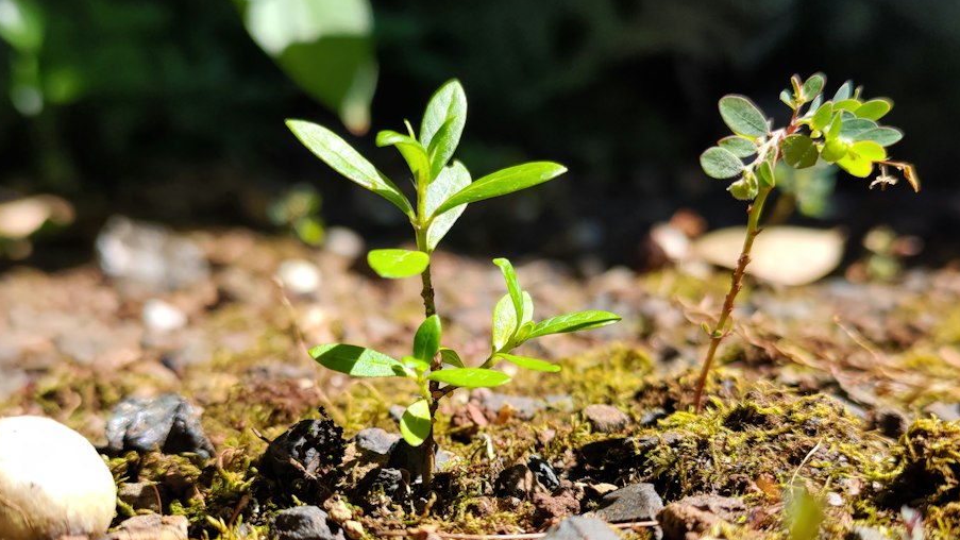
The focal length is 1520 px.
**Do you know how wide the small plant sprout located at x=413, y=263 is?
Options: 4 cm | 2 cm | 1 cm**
4 cm

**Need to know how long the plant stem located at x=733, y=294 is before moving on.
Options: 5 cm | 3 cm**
3 cm

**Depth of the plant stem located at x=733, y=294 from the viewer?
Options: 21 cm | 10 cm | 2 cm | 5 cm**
21 cm

